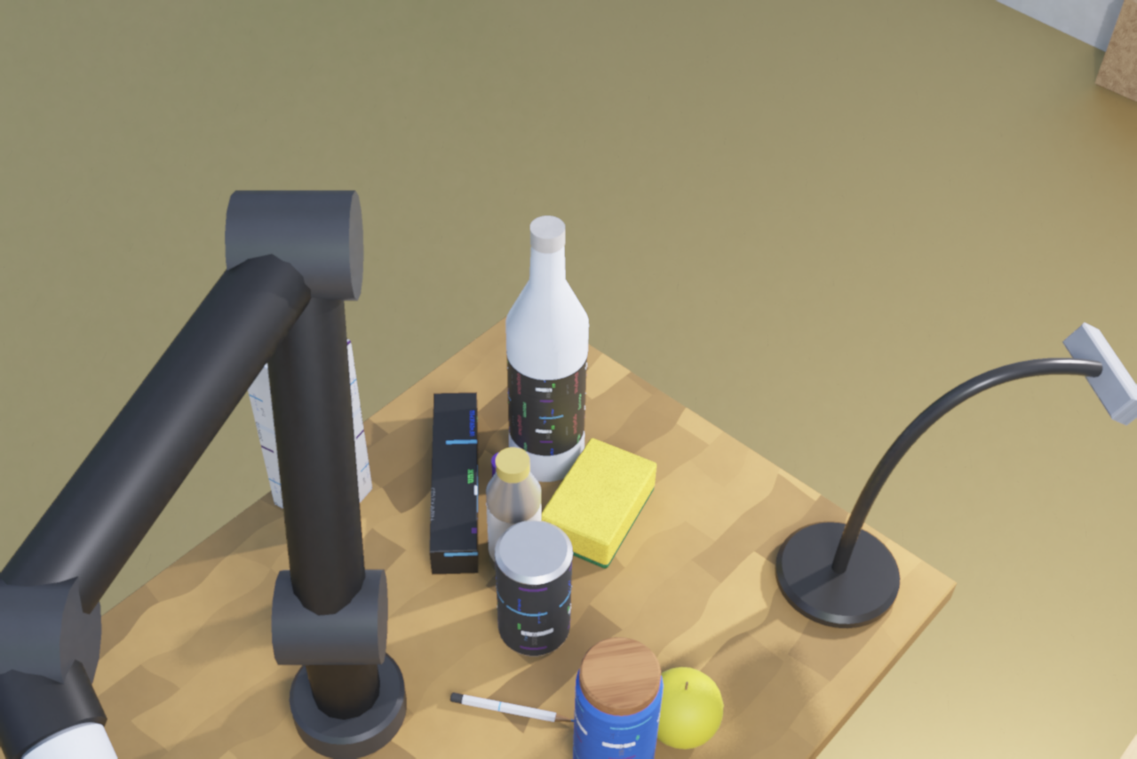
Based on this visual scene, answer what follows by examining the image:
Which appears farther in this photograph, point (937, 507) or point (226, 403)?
point (937, 507)

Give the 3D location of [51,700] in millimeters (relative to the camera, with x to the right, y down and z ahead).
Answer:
(-292, 181, 762)

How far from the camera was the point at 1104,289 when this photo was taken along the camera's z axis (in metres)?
2.603

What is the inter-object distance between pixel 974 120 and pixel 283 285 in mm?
2407

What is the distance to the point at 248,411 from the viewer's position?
235.7 cm

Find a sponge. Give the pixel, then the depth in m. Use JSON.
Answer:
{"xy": [600, 500], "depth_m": 1.285}

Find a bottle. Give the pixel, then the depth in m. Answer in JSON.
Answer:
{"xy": [547, 360], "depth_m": 1.223}

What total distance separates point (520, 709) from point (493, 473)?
25.7 centimetres

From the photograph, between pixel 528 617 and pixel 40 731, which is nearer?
pixel 40 731

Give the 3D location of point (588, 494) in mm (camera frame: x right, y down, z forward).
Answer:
(19, 110, 1290)

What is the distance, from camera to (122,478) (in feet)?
2.677

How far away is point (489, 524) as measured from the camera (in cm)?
123.2

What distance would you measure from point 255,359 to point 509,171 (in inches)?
78.61

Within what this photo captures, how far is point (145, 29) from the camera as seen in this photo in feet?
10.377

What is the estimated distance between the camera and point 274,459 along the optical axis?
1.264 metres

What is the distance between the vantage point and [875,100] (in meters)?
3.014

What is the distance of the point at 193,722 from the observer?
116.5 cm

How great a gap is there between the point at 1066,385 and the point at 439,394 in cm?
147.0

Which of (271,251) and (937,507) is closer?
(271,251)
